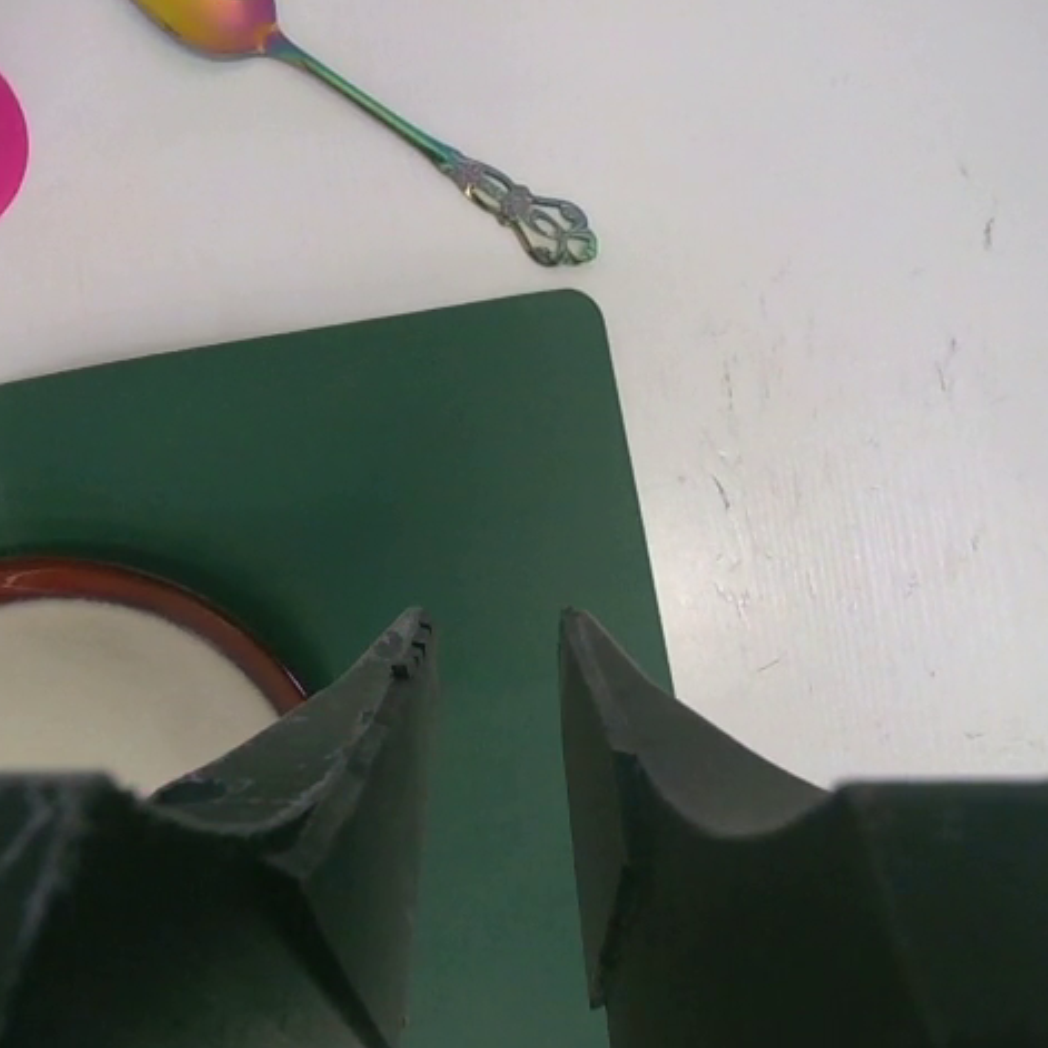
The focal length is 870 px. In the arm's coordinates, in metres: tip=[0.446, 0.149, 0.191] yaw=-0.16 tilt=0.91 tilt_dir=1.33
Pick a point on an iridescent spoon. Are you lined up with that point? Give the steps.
Iridescent spoon: at (223, 21)
Spot straight below the gripper: (452, 586)
Gap right in the image: about -0.082 m
Gap up in the image: about 0.197 m
Image right, in the arm's axes = (cos(yaw), sin(yaw)) = (cos(-0.16), sin(-0.16)) = (0.987, -0.159)
Image up, in the arm's axes = (-sin(yaw), cos(yaw)) = (0.159, 0.987)
Move = gap right * image right + gap up * image up = -0.082 * (0.987, -0.159) + 0.197 * (0.159, 0.987) = (-0.050, 0.207) m
Goal = tip + move = (0.446, 0.149) + (-0.050, 0.207) = (0.396, 0.356) m
Length of the move = sqrt((-0.050)^2 + 0.207^2) = 0.213 m
Lined up (within 0.02 m)? 0.213 >= 0.02, so no
